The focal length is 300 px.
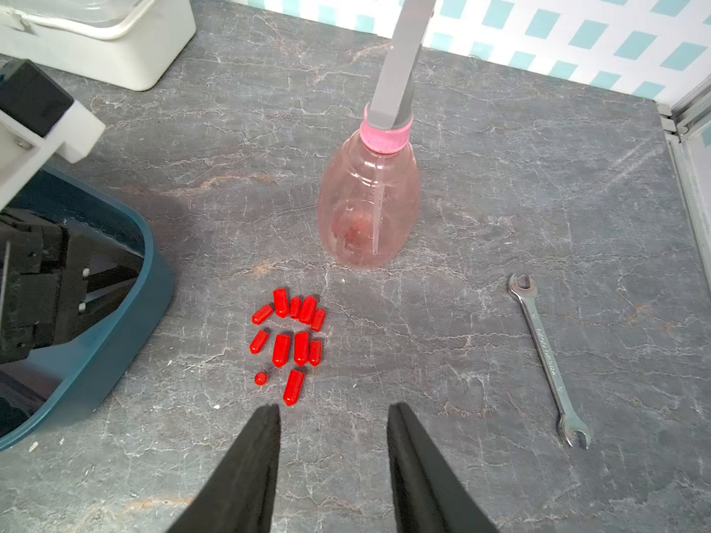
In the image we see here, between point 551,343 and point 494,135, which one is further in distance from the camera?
point 494,135

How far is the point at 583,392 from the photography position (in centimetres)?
27.1

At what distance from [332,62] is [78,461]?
1.552 ft

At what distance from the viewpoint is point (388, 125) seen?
0.480ft

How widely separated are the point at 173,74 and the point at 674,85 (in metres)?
0.692

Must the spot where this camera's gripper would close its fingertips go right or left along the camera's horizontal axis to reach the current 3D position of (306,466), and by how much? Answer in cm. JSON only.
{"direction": "left", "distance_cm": 3.0}

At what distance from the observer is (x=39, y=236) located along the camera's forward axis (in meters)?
0.144

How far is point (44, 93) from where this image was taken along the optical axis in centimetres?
15.2

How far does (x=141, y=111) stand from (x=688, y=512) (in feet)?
2.020

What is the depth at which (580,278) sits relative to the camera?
1.035ft

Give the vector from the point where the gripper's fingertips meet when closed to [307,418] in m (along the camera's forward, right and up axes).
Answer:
(0.138, -0.032, -0.062)

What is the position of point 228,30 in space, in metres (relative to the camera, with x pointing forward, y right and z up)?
(0.410, -0.185, 0.319)

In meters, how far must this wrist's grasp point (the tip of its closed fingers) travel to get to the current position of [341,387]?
0.156

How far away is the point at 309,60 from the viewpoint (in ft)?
1.317

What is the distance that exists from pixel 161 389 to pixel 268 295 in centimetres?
10.7

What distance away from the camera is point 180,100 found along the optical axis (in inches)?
13.69

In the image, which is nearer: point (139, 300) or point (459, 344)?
point (139, 300)

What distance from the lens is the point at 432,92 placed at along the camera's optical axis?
1.320 ft

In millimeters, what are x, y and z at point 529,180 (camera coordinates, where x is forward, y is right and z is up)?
(360, 200, 93)

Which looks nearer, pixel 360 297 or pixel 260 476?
pixel 260 476

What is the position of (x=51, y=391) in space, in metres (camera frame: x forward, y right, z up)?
(0.215, -0.235, -0.090)

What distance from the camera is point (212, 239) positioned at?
0.282 metres

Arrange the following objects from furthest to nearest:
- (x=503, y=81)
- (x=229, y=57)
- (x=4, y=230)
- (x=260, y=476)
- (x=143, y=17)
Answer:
(x=503, y=81) > (x=229, y=57) > (x=143, y=17) > (x=4, y=230) > (x=260, y=476)

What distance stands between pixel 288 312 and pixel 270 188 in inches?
5.15

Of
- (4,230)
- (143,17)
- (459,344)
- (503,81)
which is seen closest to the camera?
(4,230)

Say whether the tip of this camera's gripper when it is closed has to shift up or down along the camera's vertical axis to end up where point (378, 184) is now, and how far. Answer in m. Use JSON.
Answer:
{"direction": "up", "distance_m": 0.100}

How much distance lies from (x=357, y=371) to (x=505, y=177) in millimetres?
268
